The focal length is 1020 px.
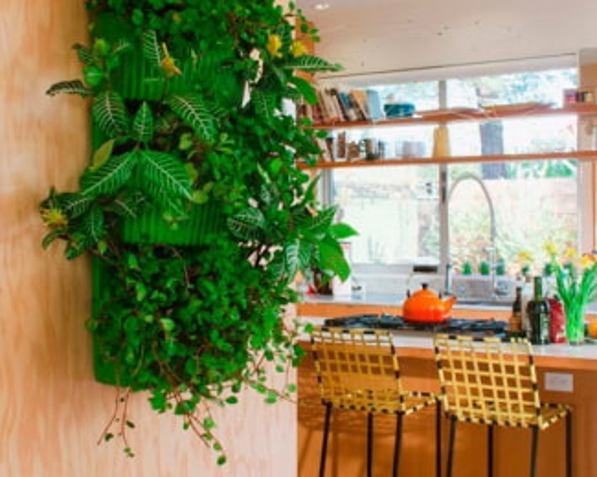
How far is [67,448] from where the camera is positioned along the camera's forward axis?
2.22 meters

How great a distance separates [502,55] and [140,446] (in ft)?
15.8

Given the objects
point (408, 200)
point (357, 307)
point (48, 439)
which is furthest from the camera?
point (408, 200)

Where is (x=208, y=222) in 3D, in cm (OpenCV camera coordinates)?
(-19, -3, 217)

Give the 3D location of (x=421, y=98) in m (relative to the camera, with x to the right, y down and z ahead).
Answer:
(0.87, -0.99, 7.18)

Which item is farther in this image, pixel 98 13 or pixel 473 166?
pixel 473 166

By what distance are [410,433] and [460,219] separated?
10.4ft

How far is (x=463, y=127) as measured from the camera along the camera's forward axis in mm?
6916

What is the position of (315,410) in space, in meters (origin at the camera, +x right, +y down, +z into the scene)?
(0.07, 0.72, 4.27)

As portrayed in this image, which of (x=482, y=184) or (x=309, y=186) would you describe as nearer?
(x=309, y=186)

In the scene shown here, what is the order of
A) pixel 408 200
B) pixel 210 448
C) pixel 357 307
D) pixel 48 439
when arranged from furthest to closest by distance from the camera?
pixel 408 200 > pixel 357 307 > pixel 210 448 > pixel 48 439

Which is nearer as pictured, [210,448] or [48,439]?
[48,439]

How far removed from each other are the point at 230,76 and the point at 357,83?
17.2ft

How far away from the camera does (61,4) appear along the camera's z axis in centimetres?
220

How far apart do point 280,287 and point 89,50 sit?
0.65m

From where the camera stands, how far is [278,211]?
2.21m

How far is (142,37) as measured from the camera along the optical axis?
2.08 m

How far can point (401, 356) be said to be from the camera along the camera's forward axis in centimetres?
394

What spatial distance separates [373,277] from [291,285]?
190 inches

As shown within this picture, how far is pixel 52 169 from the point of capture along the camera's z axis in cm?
217

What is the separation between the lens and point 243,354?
2.21m

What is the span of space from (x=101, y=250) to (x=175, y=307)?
0.19 metres

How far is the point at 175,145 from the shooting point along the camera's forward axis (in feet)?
7.02
